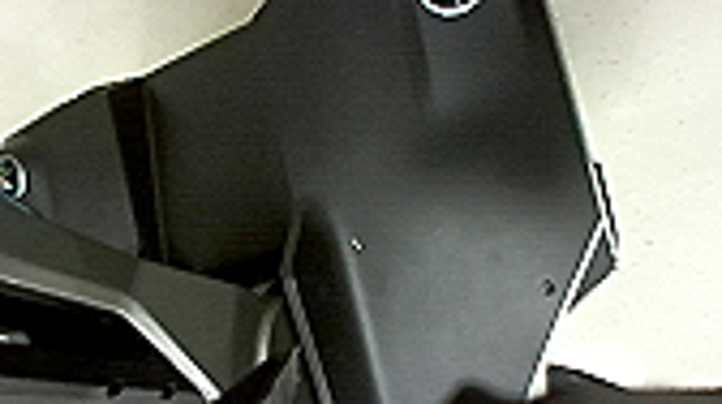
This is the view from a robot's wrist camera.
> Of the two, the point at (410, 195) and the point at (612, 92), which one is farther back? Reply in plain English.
the point at (612, 92)
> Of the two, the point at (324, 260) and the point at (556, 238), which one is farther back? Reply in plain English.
the point at (324, 260)
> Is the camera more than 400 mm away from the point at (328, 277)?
No
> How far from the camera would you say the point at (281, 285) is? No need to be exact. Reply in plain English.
Roughly 292 mm.
